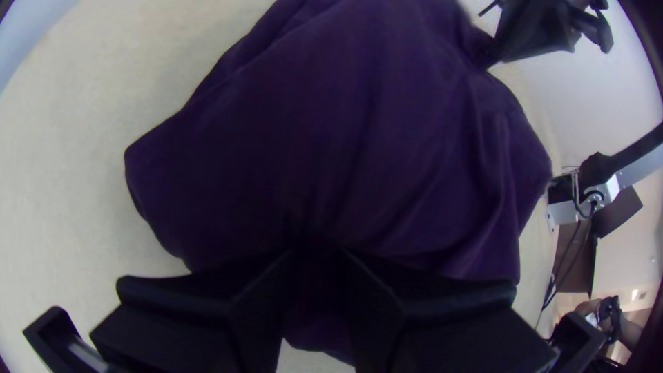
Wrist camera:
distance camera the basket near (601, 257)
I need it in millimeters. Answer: I don't see any basket in this image.
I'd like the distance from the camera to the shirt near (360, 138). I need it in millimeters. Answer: ~104mm
